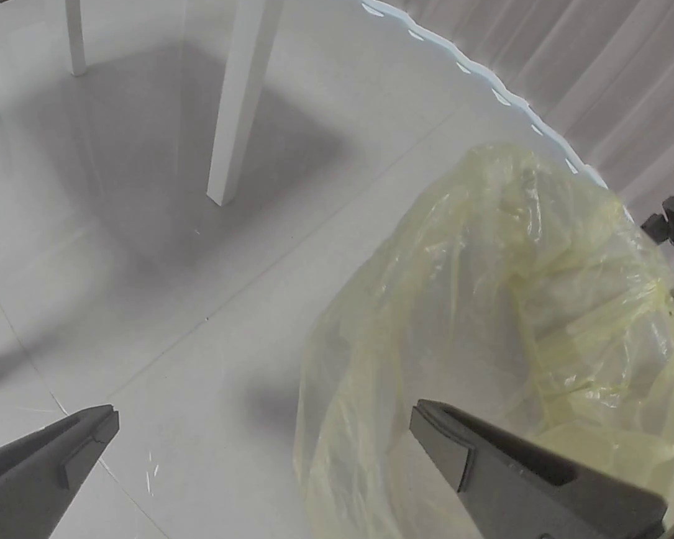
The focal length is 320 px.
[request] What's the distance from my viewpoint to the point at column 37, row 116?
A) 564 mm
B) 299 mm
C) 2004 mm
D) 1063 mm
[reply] B) 299 mm
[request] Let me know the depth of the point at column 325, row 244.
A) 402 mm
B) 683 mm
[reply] A) 402 mm
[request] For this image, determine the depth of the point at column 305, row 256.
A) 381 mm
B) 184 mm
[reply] A) 381 mm
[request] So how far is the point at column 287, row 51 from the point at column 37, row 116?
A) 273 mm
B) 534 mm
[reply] B) 534 mm
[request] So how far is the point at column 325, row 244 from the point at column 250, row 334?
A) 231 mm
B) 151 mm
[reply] B) 151 mm
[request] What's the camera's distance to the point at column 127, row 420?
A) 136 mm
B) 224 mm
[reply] B) 224 mm
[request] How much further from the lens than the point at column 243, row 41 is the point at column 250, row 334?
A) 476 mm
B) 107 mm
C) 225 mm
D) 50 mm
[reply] B) 107 mm
